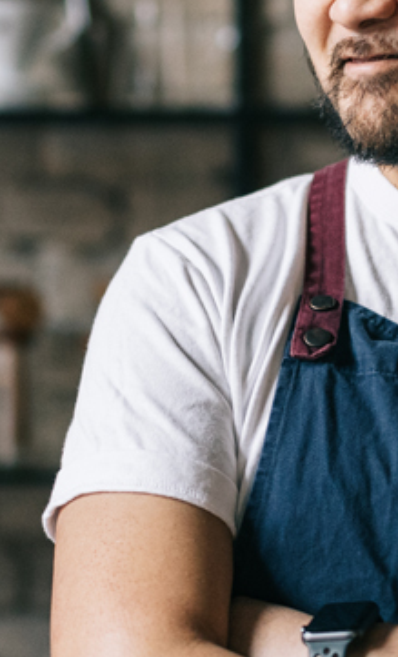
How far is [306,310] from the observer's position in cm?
109

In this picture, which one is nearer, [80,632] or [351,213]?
[80,632]

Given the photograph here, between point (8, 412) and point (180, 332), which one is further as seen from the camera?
point (8, 412)

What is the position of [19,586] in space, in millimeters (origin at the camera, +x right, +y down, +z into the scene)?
(-372, 534, 2451)

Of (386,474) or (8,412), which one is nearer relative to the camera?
(386,474)

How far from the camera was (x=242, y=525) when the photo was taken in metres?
1.04

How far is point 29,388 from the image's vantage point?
7.90 ft

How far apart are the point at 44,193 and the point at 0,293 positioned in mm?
307

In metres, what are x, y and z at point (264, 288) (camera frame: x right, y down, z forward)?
(0.06, -0.04, 1.09)

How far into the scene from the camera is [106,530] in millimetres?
977

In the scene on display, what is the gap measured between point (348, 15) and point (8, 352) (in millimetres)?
1383

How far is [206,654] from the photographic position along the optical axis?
921mm

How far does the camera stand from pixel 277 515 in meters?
1.03

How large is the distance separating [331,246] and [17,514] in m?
1.48

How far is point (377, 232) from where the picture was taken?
3.80ft

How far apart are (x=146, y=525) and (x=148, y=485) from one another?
33mm

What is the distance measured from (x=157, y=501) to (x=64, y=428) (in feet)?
4.67

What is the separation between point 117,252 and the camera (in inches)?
97.9

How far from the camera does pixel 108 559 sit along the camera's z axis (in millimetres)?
965

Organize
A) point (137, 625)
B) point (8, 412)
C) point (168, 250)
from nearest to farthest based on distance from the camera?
point (137, 625), point (168, 250), point (8, 412)

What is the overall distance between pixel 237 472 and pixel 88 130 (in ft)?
5.11

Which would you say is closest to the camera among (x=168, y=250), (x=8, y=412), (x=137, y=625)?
(x=137, y=625)

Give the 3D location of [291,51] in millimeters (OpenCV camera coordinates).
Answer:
(194, -576, 2473)
